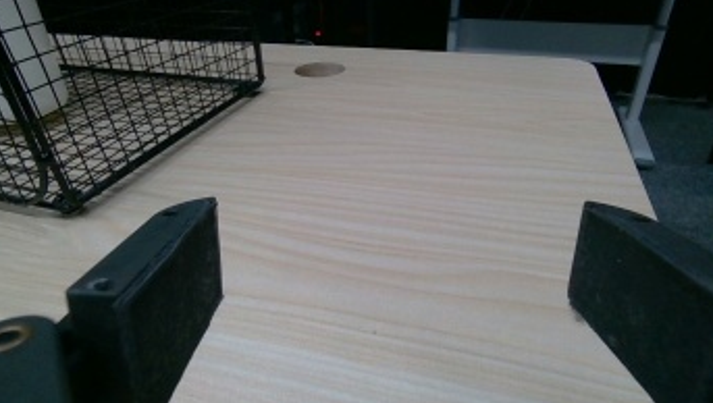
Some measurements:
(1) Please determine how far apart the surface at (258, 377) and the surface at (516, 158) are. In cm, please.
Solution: about 19.5cm
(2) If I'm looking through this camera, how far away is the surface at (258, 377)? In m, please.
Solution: about 0.155m
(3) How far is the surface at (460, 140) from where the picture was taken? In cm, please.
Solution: about 29.7cm
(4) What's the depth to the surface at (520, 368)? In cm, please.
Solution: about 15.4cm
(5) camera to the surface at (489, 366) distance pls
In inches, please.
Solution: about 6.1in
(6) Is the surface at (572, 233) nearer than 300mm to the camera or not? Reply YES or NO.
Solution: YES
